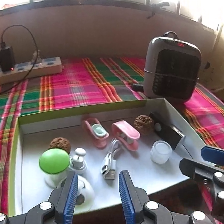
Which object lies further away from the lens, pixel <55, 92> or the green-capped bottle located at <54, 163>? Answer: pixel <55, 92>
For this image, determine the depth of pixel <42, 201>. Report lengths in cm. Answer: roughly 13.6 cm
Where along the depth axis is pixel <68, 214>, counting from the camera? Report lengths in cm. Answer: roughly 6.8 cm
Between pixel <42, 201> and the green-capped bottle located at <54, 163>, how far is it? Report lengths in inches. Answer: roughly 1.8 in
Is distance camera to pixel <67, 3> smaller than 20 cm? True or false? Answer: false
